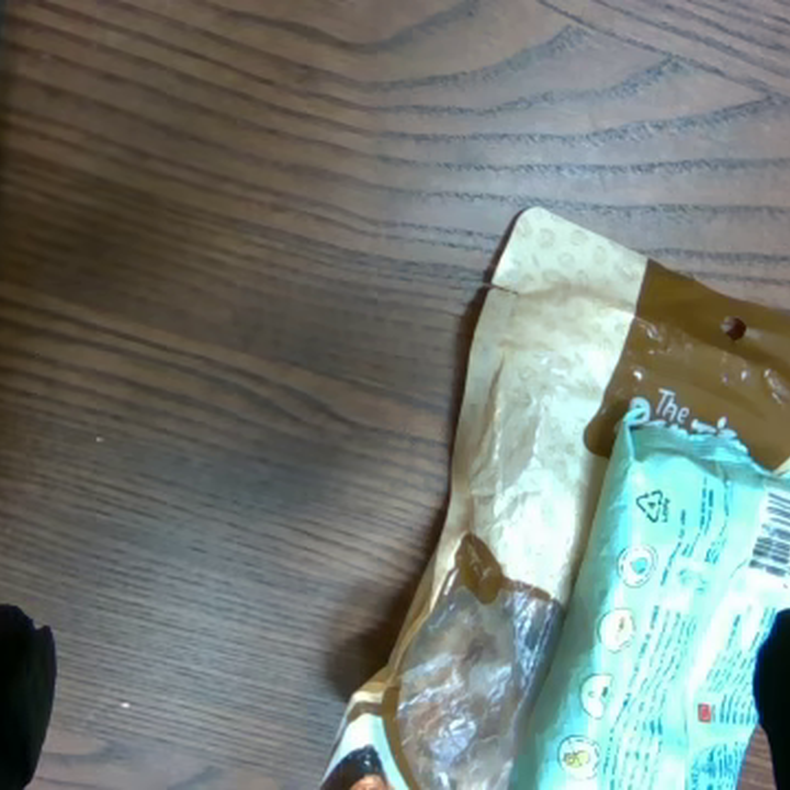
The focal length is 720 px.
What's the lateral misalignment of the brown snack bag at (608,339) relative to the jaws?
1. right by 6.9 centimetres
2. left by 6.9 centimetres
1.

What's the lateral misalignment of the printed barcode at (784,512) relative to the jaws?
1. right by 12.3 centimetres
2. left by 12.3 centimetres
1.

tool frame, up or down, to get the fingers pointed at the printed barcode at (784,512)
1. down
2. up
1.

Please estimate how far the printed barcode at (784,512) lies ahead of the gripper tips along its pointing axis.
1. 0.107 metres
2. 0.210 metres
1.

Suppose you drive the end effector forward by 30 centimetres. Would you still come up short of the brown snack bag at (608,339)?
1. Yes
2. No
2.

